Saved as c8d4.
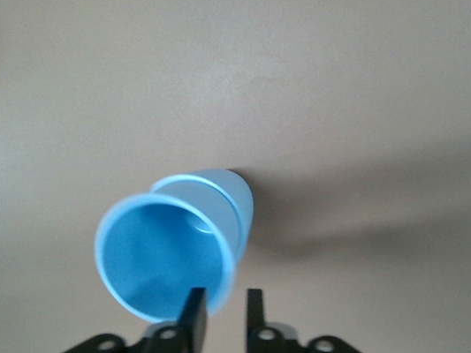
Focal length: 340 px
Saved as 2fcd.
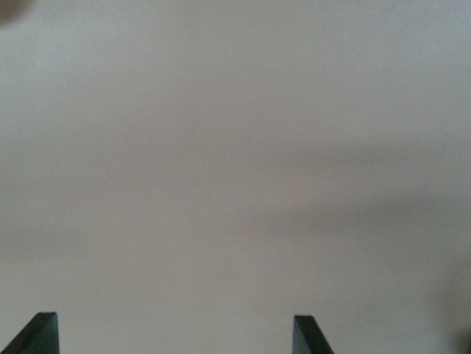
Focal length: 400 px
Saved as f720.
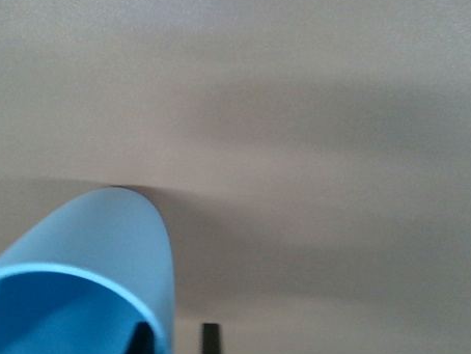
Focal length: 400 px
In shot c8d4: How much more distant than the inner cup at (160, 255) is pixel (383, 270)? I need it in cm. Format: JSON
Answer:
{"value_cm": 7.6}
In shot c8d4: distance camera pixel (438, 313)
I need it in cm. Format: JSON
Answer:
{"value_cm": 31.3}
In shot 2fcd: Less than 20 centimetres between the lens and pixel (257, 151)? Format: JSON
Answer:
{"value": false}
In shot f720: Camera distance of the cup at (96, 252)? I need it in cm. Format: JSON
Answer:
{"value_cm": 12.9}
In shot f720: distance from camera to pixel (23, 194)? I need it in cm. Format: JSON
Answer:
{"value_cm": 21.9}
